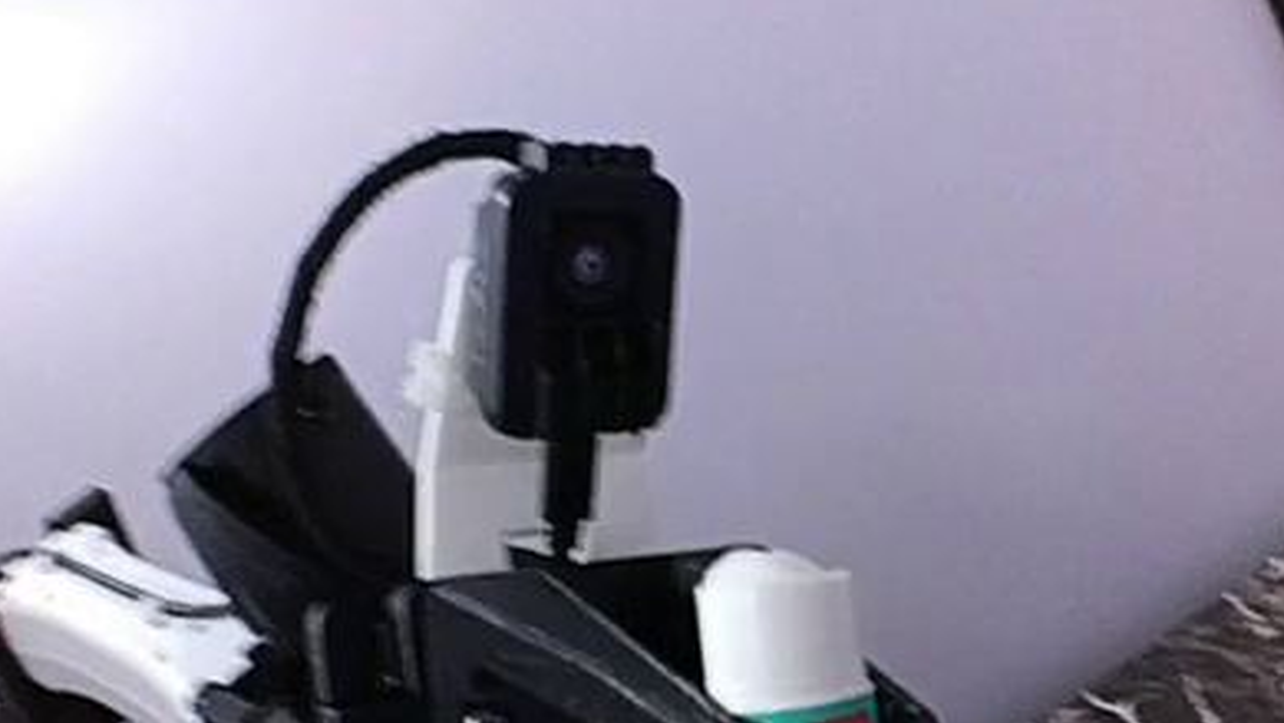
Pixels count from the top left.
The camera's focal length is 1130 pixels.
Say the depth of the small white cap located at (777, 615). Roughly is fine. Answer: 14 centimetres
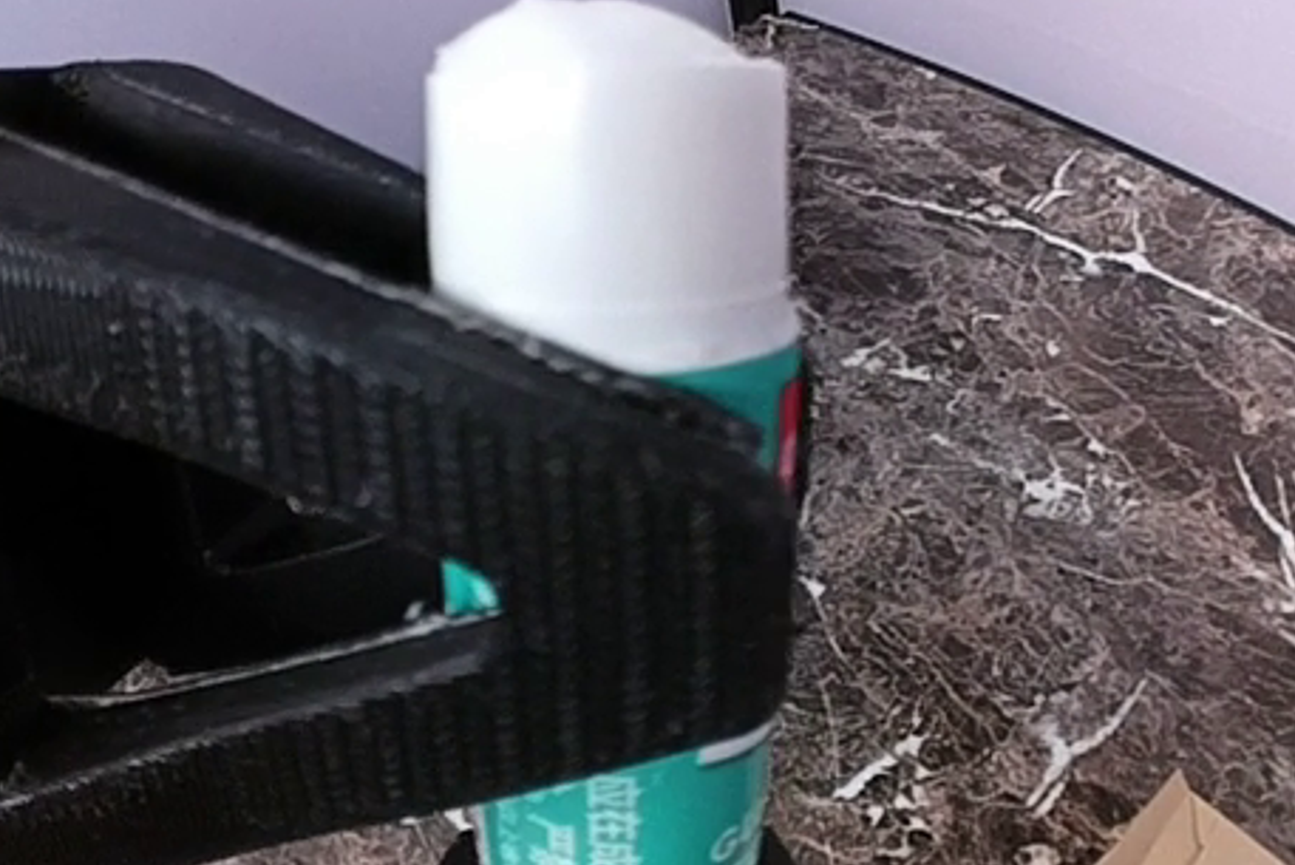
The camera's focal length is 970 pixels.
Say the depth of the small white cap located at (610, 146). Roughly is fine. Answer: 5 centimetres
